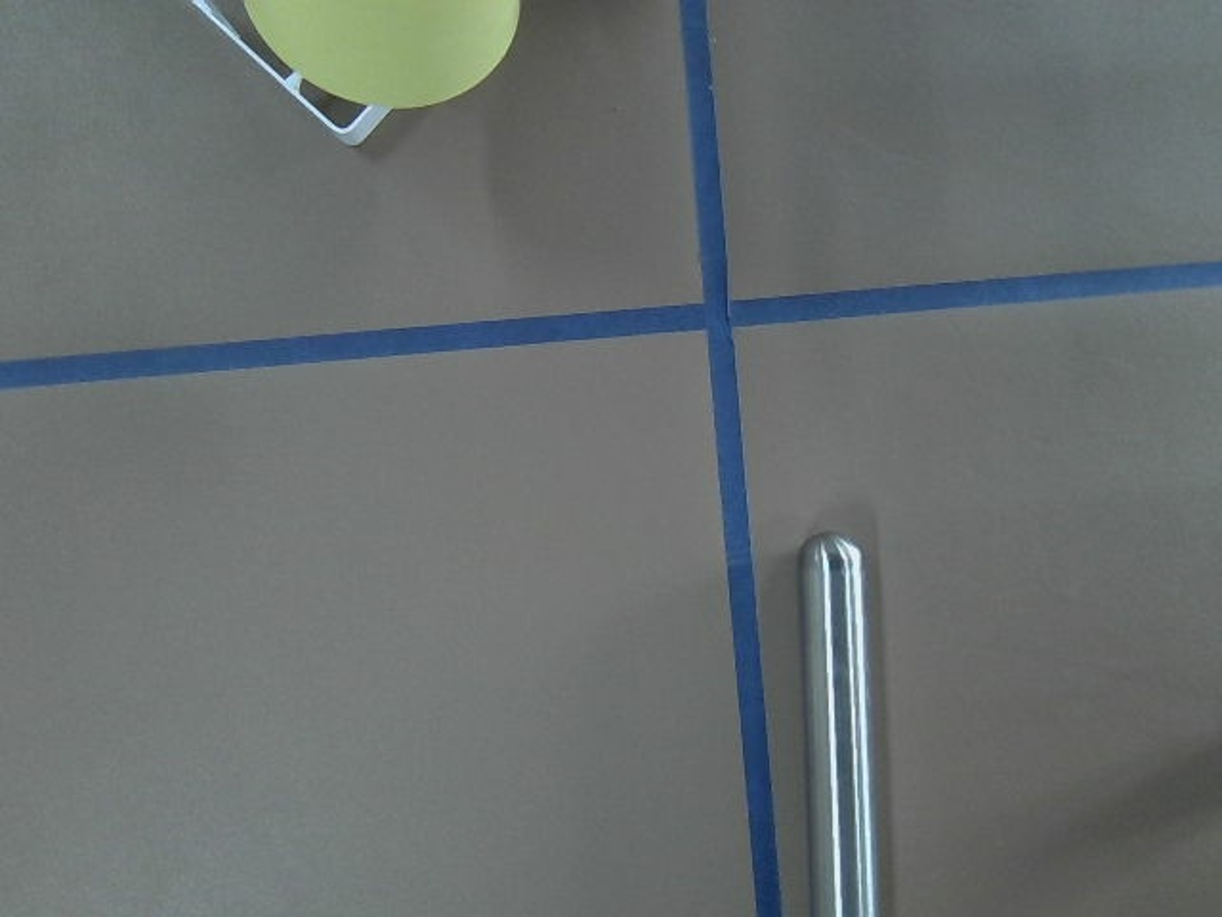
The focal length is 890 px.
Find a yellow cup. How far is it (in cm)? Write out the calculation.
Position in the image: (375, 52)
Edge pixels: (277, 53), (505, 53)
Size in pixels = 505 − 277 = 228 px
True size ≈ 5.9 cm
Distance from the camera = focal length × true size / size in pixels = 890 × 5.9 / 228 = 23.0 cm
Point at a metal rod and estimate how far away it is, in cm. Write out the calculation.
Position in the image: (837, 774)
Edge pixels: (807, 727), (870, 725)
Size in pixels = √((870 − 807)² + (727 − 725)²) = 63 px
True size ≈ 2.3 cm
Distance from the camera = focal length × true size / size in pixels = 890 × 2.3 / 63 = 32.5 cm
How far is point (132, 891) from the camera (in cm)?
32.2
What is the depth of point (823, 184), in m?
0.329
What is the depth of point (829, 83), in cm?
32.8
